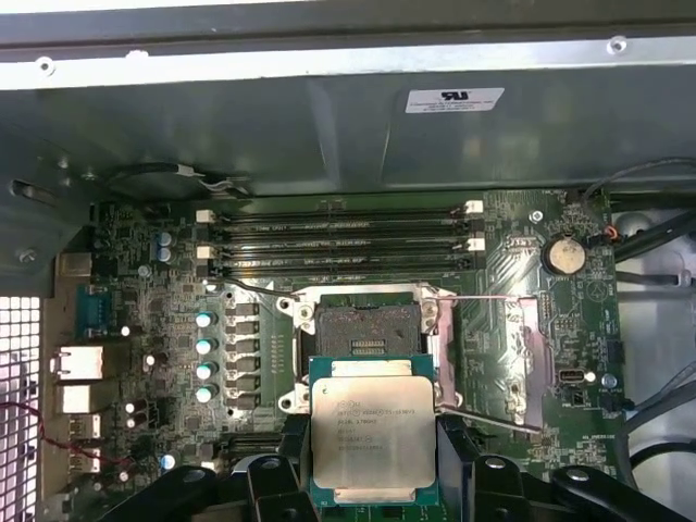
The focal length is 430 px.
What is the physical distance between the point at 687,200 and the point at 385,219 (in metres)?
0.186

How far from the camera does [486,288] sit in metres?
0.246

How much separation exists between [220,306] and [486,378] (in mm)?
157

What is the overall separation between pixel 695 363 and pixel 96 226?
353 millimetres

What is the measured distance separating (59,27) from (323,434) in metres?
0.142

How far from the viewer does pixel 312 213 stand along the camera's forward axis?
250 millimetres

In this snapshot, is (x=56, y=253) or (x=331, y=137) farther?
(x=56, y=253)

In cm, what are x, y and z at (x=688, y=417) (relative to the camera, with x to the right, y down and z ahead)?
(20.1, 8.9, 25.0)

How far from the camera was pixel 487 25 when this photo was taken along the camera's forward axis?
0.102 m

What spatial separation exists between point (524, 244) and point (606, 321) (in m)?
0.063

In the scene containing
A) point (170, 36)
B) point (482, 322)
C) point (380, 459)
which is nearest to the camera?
point (170, 36)

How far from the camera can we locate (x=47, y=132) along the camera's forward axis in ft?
0.493

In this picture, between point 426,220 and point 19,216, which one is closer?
point 19,216

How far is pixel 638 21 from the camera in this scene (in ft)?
0.334

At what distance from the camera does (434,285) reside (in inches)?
9.67

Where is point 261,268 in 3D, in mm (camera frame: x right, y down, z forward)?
(-48, 1, 248)

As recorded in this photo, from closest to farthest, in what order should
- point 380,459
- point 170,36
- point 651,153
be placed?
point 170,36, point 380,459, point 651,153

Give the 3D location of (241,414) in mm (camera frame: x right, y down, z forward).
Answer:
(-58, 84, 243)

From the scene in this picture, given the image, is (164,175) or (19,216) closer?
(19,216)

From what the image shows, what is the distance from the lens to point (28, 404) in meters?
0.203

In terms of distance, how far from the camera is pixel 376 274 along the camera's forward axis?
24.6cm

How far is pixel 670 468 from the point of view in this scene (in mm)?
248

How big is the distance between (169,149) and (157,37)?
84mm
